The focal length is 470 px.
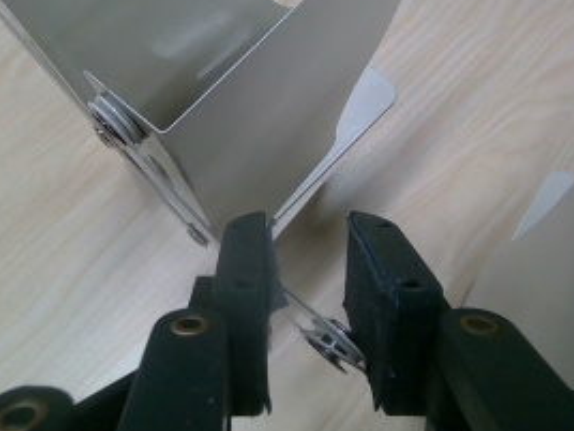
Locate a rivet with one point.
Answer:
(326,337)

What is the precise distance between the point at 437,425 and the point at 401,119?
0.684 feet

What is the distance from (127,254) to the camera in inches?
9.44

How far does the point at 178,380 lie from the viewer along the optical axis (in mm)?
63

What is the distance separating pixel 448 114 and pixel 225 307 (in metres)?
0.222

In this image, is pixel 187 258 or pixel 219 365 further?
pixel 187 258

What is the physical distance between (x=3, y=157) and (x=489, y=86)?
0.279 m

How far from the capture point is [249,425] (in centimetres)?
21.8

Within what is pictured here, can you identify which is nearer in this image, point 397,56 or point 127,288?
point 127,288

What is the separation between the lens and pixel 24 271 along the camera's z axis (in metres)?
0.236

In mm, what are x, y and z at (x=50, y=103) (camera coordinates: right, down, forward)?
(-138, -65, 264)

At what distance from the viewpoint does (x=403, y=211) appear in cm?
24.9

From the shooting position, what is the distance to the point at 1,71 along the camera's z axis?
270 mm

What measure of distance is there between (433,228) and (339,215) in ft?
0.162

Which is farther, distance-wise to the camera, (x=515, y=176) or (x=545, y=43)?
(x=545, y=43)

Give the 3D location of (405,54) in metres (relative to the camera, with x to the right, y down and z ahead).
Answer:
(0.069, -0.094, 0.277)

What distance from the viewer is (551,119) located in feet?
0.872

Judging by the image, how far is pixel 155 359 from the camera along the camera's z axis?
66mm
